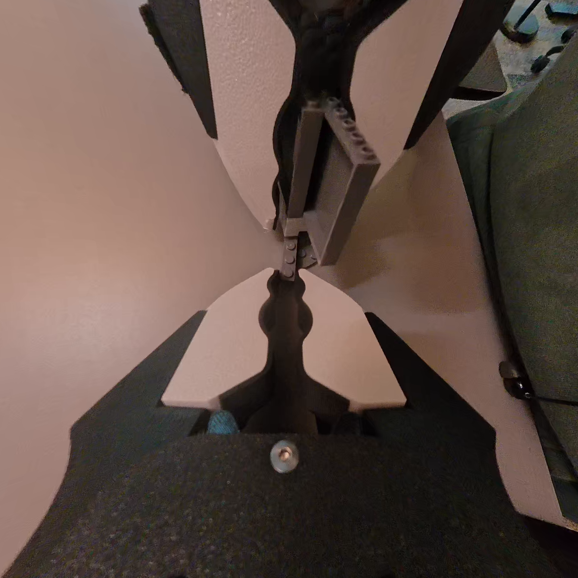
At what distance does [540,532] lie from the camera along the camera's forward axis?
127 millimetres

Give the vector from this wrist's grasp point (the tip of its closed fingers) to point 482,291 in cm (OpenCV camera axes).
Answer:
(13.3, 1.1, 2.2)

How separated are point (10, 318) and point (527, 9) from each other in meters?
2.463

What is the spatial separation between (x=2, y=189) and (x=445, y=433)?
0.755 ft

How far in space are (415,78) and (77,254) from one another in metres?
0.174

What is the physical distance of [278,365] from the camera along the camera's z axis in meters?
0.137

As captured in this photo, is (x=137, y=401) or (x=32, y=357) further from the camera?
(x=32, y=357)

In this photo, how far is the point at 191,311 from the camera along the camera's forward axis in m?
0.137

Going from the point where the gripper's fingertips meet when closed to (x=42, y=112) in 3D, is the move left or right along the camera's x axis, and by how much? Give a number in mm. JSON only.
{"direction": "left", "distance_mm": 149}

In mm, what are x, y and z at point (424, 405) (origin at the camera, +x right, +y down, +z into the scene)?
(35, 30, 63)

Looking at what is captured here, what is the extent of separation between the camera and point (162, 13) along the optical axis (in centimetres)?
6.4

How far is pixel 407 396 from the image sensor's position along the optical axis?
0.065m

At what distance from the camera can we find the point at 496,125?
0.168 meters

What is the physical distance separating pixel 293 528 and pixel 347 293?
12.3 cm

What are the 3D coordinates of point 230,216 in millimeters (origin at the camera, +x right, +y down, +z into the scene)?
(-36, -45, 152)

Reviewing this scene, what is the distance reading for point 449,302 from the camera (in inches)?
6.30

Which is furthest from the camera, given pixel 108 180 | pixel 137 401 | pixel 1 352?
pixel 108 180

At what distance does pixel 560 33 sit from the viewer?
4.764 ft

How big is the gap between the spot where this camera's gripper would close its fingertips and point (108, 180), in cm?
12.0

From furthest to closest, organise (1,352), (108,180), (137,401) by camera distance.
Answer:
(108,180)
(1,352)
(137,401)

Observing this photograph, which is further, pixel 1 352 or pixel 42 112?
pixel 42 112

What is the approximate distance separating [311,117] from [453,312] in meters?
0.145

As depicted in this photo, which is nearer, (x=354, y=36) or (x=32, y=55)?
(x=354, y=36)

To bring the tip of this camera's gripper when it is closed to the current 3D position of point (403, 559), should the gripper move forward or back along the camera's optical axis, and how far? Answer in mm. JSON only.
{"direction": "back", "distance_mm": 106}

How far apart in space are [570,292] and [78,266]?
10.19 inches

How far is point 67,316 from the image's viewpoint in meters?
0.127

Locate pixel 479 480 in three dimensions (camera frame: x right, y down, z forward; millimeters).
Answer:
(39, 39, 50)
